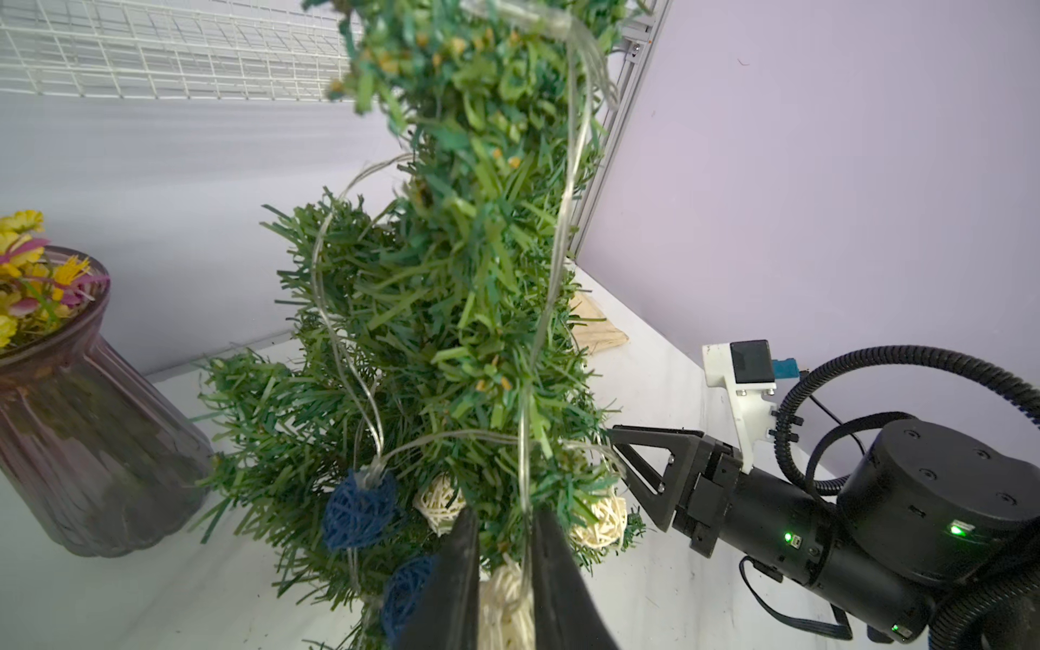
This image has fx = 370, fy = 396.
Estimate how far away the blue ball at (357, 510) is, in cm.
13.4
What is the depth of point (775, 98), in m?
0.51
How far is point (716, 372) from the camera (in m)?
0.29
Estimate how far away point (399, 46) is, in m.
0.06
